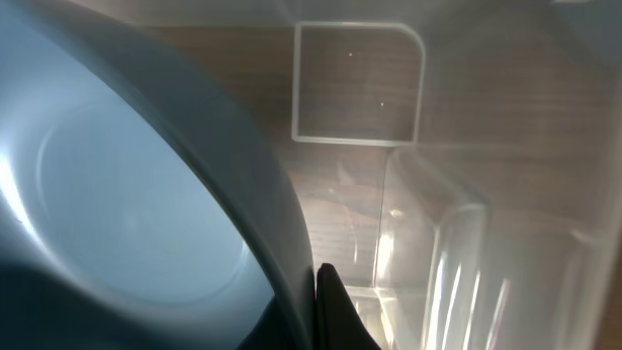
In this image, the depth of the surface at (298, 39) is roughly 19.6 centimetres.
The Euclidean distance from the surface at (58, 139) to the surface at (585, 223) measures 28.7 centimetres.
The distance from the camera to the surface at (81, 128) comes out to 12.7 centimetres.
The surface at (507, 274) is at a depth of 21.8 centimetres.
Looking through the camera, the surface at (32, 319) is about 13.7 centimetres away.
